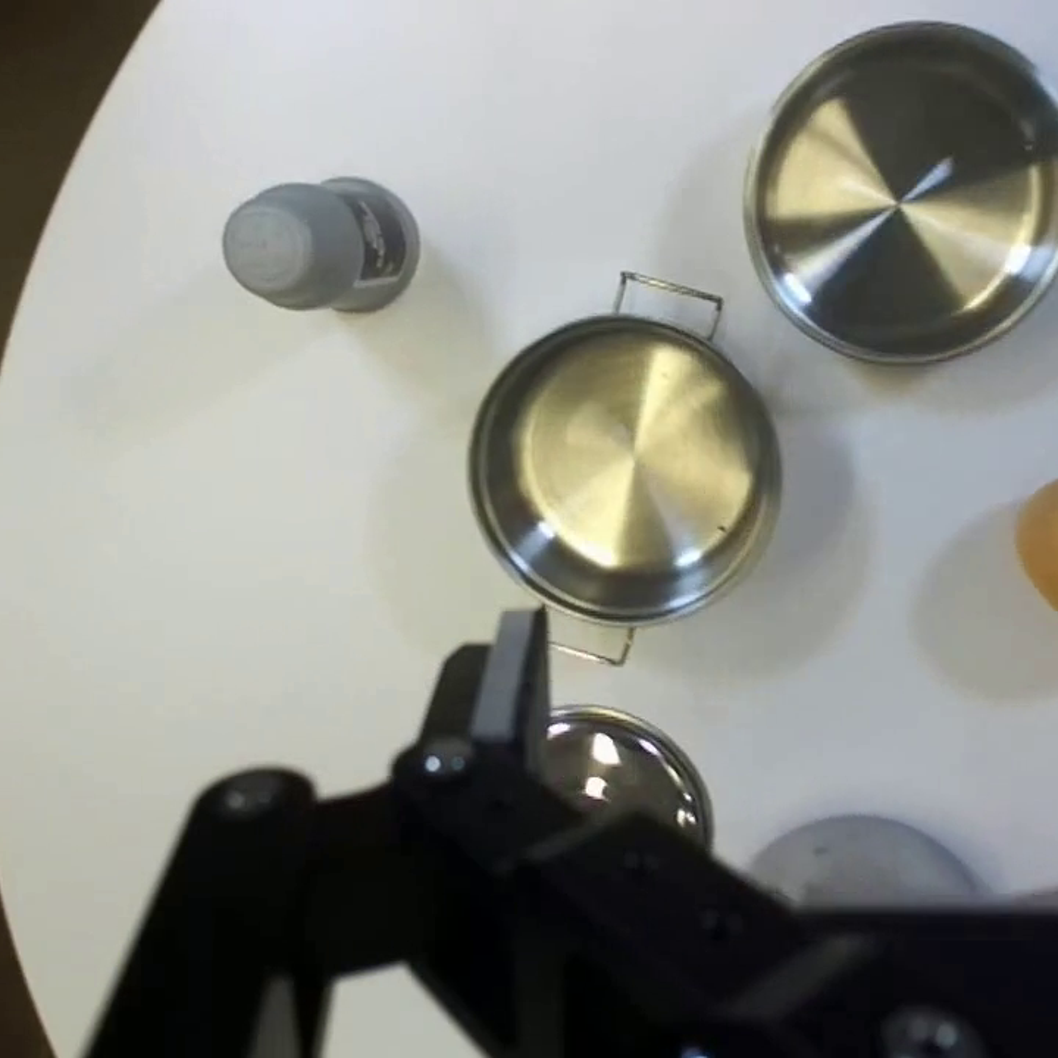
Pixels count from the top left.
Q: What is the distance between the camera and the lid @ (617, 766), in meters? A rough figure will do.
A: 0.40 m
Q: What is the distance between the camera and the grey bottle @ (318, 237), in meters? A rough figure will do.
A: 0.31 m
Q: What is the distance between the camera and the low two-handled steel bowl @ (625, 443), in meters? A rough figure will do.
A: 0.35 m
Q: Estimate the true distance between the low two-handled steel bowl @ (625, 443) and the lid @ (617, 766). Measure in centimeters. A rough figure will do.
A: 12 cm
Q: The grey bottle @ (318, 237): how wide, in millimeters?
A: 36 mm
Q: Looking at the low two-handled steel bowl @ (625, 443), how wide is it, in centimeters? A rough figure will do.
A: 10 cm
